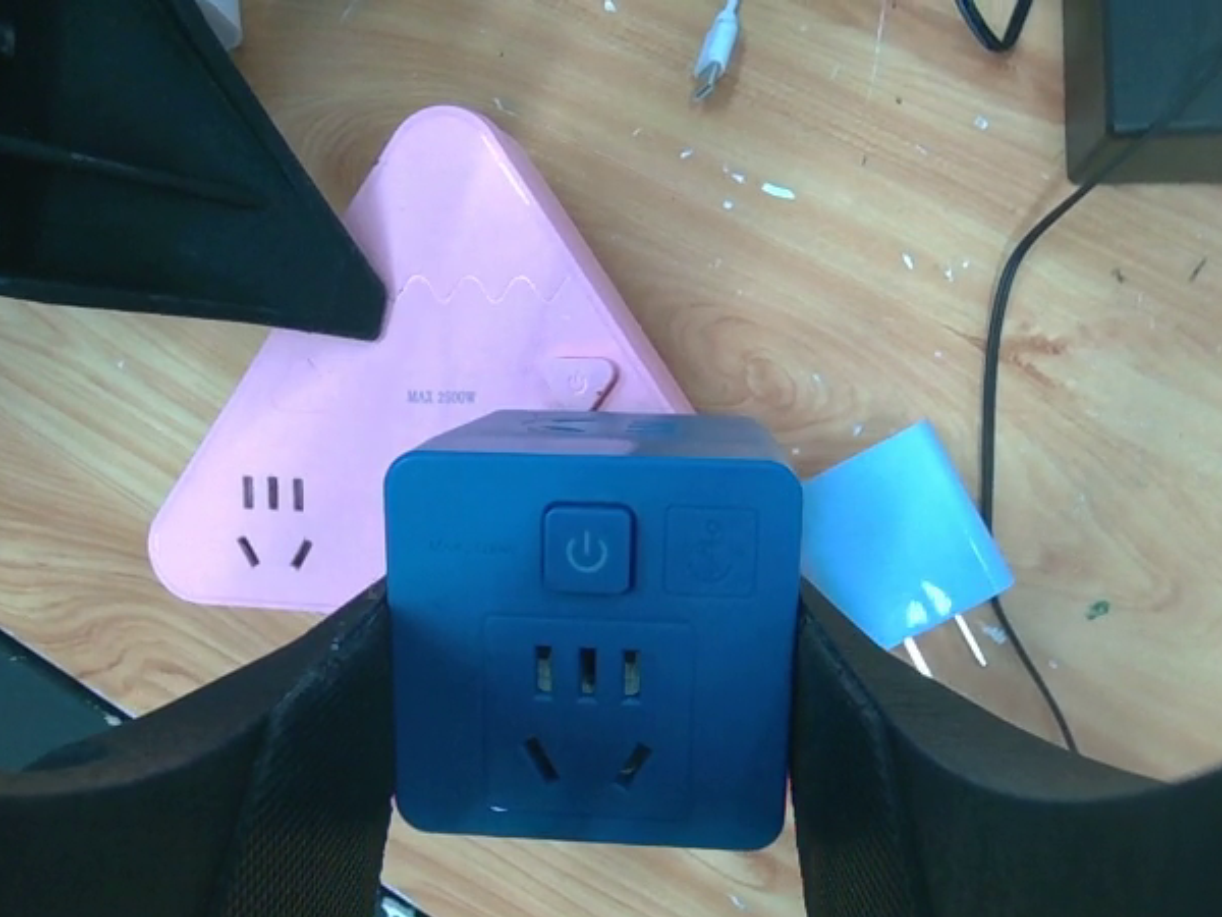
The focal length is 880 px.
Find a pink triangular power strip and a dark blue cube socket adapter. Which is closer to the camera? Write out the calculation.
Pink triangular power strip: pixel (512, 335), depth ≈ 19.2 cm
Dark blue cube socket adapter: pixel (595, 530), depth ≈ 12.3 cm
Comparison: 12.3 < 19.2
Answer: dark blue cube socket adapter
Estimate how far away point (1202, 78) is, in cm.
18.7
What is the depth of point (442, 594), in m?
0.126
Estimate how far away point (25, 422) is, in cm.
25.2
